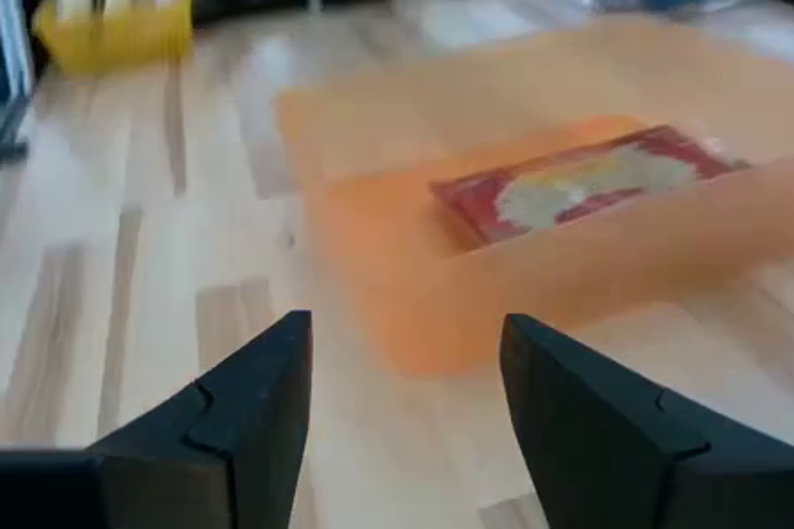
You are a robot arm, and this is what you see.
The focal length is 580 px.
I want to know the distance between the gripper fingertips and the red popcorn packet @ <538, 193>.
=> 231 mm
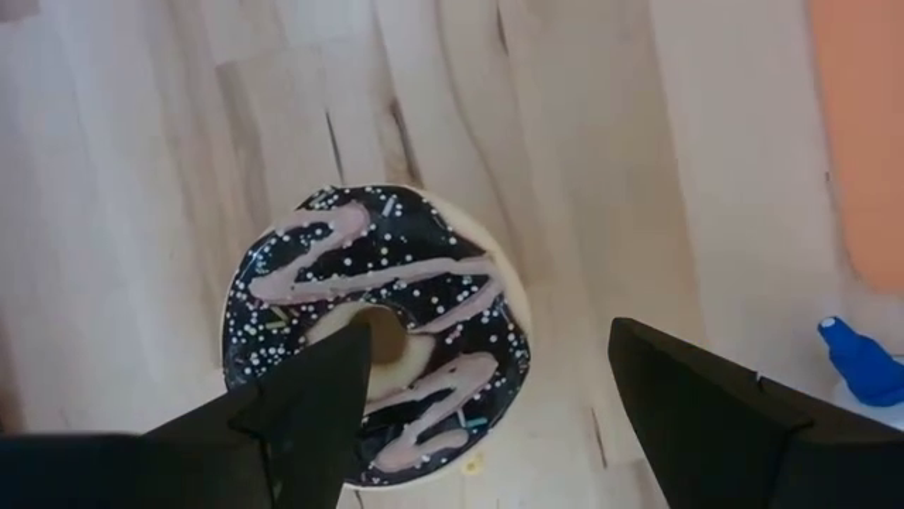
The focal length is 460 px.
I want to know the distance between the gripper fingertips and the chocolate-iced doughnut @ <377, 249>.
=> 35 mm
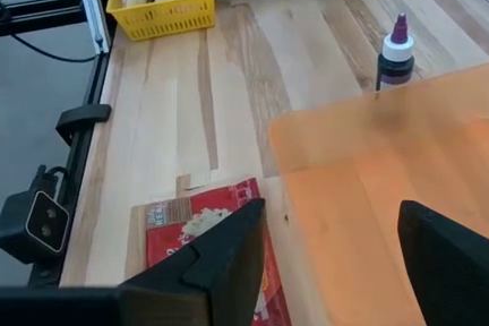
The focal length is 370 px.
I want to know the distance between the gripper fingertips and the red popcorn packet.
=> 242 mm
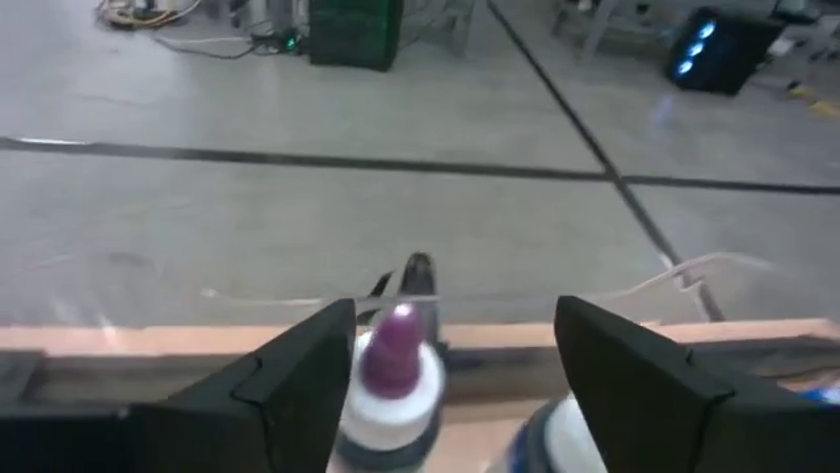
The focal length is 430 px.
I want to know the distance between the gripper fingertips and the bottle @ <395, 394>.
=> 63 mm
